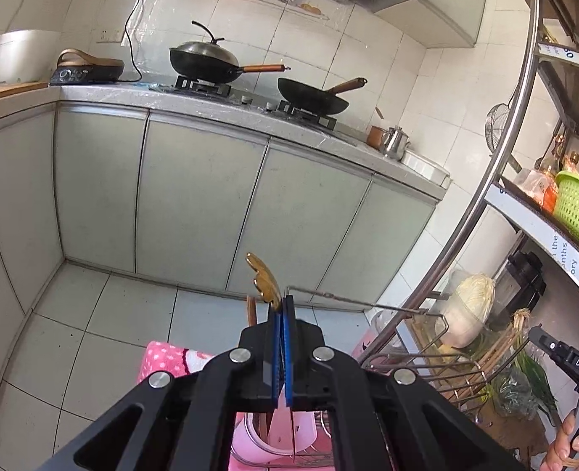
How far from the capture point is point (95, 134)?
0.621 metres

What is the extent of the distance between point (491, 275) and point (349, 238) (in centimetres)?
58.7

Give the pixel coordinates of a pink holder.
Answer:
(284,434)

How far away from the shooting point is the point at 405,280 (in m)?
1.129

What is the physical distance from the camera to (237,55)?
3.377ft

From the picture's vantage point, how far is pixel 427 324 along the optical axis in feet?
1.747

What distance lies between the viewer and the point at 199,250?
938 mm

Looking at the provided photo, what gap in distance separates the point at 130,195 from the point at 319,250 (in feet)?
2.445

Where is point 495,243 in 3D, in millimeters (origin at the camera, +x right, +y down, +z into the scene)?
(733, 24, 706)

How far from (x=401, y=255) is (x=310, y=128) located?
71.5 cm

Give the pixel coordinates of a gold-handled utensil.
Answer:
(262, 278)

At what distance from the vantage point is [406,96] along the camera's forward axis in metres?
1.260

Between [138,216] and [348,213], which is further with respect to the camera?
[348,213]

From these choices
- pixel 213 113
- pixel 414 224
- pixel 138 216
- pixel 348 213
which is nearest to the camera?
pixel 213 113

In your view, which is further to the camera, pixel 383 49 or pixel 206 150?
pixel 383 49

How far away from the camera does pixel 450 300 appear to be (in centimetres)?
48.4

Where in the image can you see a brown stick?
(251, 312)

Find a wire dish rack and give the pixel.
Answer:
[431,358]

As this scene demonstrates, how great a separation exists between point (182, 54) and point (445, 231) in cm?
125.1

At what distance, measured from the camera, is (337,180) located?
2.888ft

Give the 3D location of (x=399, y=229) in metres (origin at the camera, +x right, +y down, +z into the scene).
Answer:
(0.473, -0.028, 1.047)
